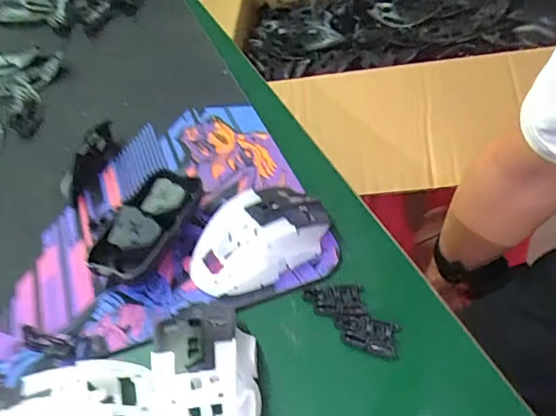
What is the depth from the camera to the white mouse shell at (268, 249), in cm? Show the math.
Opposite edges: (190, 279), (319, 201)
Real size parallel to the image plane ~ 11.6 cm
Apparent size = sqrt((319 - 190)**2 + (279 - 201)**2) = 151 px
Focal length ~ 510 px
Depth = focal length * real size / apparent size = 510 * 11.6 / 151 = 39.2 cm
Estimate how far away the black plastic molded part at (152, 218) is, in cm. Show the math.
Opposite edges: (180, 174), (103, 277)
Real size parallel to the image plane ~ 10.3 cm
Apparent size = sqrt((180 - 103)**2 + (277 - 174)**2) = 129 px
Depth = focal length * real size / apparent size = 510 * 10.3 / 129 = 40.7 cm
